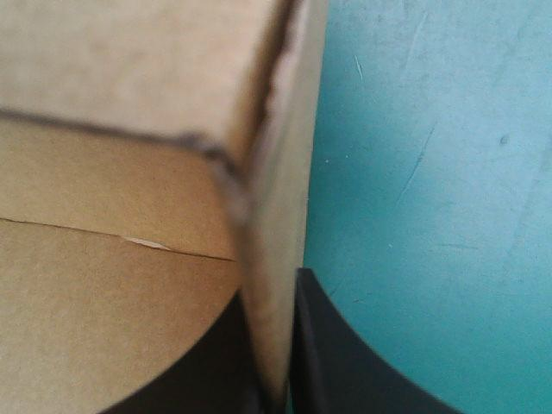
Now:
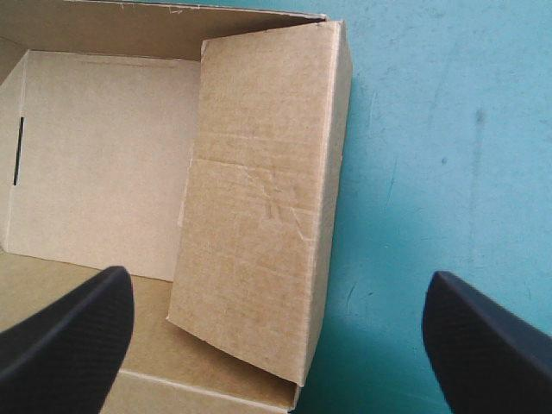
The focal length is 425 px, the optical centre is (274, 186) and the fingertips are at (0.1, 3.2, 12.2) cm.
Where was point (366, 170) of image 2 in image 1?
[385, 134]
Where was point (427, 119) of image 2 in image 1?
[495, 71]
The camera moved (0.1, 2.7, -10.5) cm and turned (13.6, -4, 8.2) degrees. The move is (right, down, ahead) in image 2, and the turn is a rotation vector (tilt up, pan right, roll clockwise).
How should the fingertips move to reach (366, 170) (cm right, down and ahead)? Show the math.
Same point in image 1: (385, 134)
Lens distortion: small
Without the rotation = (385, 134) rotated by (-13.6, 4, -8.2) degrees = (415, 217)
Parallax in x = 415 - 366 = 49 px
Pixels from centre = 415 - 274 = 141 px
Depth = (focal length · move right - pixels from centre · move ahead) / parallax = (425 · 0.1 - 141 · (-10.5)) / 49 = (42.5 - (-1480.5)) / 49 = 1523 / 49 = 31.1 cm
Right of the camera = (x - centre x) · depth / focal length = (366 - 274) · 31.1 / 425 = 6.7 cm
Down from the camera = (y - centre y) · depth / focal length = (170 - 186) · 31.1 / 425 = -1.2 cm
From the fingertips = (right, down, depth) - fingertips = (6.7, -1.2, 31.1) - (0.1, 3.2, 12.2) = (6.6, -4.4, 18.9) cm
Between the fingers? no
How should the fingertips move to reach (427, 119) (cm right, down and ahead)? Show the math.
Same point in image 1: (495, 71)
Lens distortion: small
Without the rotation = (495, 71) rotated by (-13.6, 4, -8.2) degrees = (512, 140)
Parallax in x = 512 - 427 = 85 px
Pixels from centre = 512 - 274 = 238 px
Depth = (focal length · move right - pixels from centre · move ahead) / parallax = (425 · 0.1 - 238 · (-10.5)) / 85 = (42.5 - (-2499)) / 85 = 2541.5 / 85 = 29.9 cm
Right of the camera ≈ 10.6 cm
Down from the camera ≈ -4.7 cm
From the fingertips = (right, down, depth) - fingertips = (10.6, -4.7, 29.9) - (0.1, 3.2, 12.2) = (10.5, -7.9, 17.7) cm
Between the fingers? no
